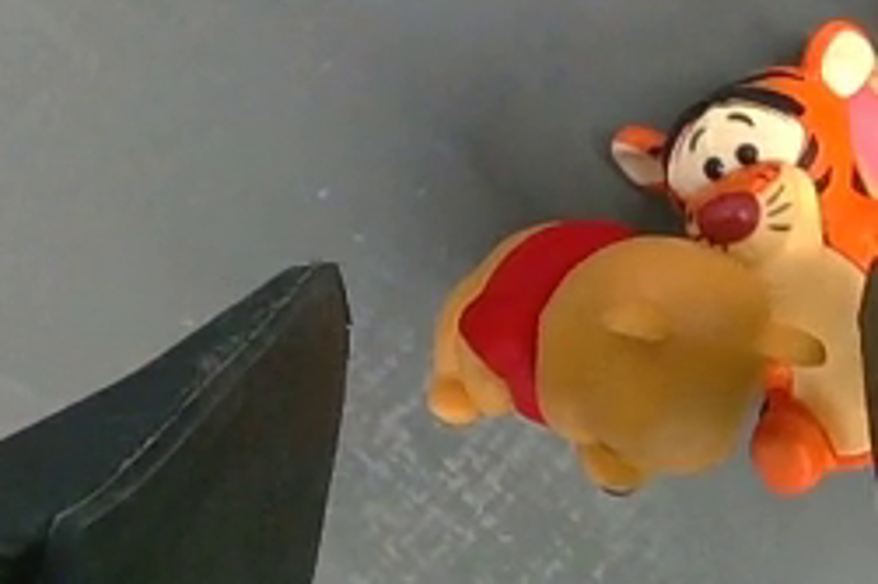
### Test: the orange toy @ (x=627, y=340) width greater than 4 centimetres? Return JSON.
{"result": false}

